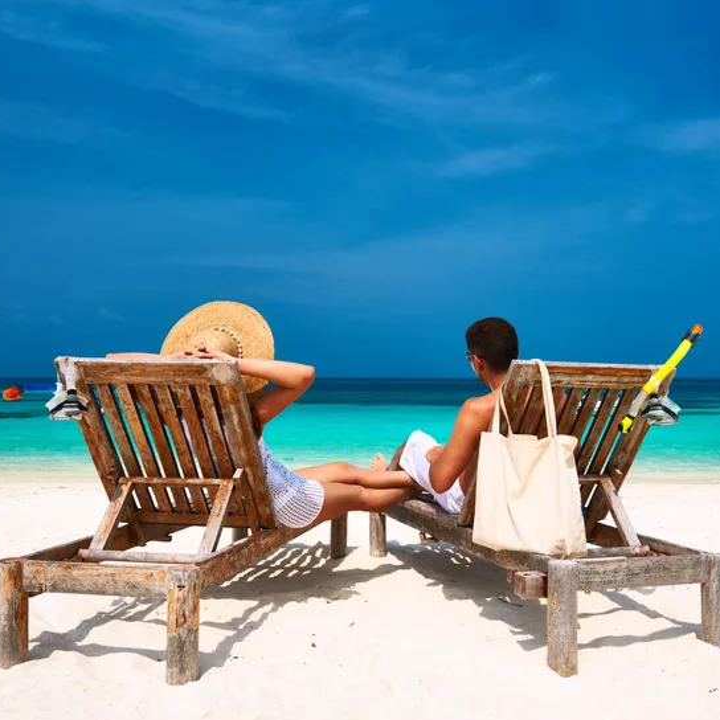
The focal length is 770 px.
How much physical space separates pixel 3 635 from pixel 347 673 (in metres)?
1.46

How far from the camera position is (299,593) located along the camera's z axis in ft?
14.9

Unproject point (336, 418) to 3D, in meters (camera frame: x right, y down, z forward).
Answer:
(-0.89, 2.26, 29.56)

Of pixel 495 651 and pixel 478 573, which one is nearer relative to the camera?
pixel 495 651

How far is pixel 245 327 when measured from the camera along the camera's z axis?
13.3 feet

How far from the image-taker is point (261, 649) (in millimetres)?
3567

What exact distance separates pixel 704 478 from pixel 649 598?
31.4 ft

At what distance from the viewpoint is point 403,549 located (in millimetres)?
5796

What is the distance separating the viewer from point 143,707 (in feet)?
9.39

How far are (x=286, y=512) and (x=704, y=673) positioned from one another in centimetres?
208

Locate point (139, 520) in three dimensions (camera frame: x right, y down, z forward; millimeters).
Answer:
(-1153, 842, 4041)

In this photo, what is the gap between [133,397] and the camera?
3.63 m

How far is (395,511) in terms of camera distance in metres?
4.97

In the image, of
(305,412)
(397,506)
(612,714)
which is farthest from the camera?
(305,412)

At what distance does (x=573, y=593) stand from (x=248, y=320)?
82.2 inches

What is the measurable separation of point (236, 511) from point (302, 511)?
36cm

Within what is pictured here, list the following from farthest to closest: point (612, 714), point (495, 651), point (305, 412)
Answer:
point (305, 412) > point (495, 651) > point (612, 714)

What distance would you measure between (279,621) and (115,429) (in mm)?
1294

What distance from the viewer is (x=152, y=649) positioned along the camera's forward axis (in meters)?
3.54

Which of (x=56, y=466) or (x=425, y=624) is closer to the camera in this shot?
(x=425, y=624)

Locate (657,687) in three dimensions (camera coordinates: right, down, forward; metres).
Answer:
(1.19, 1.32, 3.10)

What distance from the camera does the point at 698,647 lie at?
3546 millimetres

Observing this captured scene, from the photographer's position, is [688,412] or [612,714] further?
[688,412]
